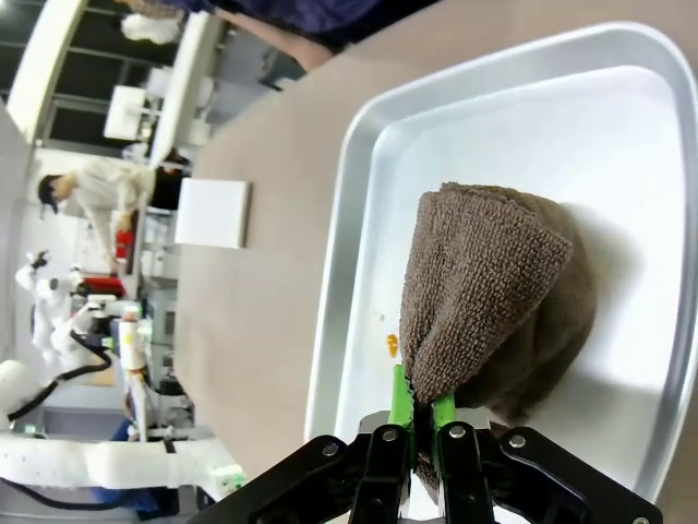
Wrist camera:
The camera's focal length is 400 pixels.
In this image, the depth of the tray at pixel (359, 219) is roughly 356 mm.
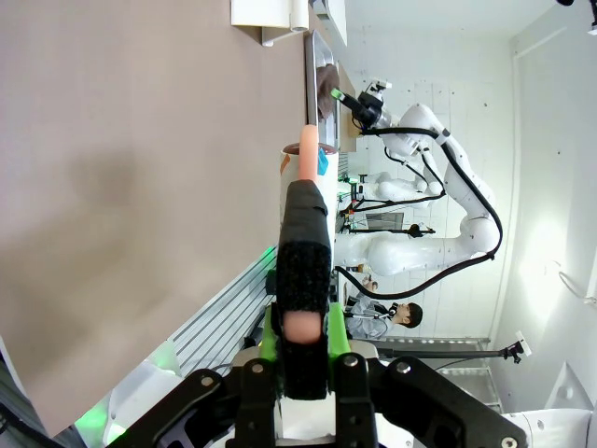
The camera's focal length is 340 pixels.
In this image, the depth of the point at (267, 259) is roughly 1011 mm.
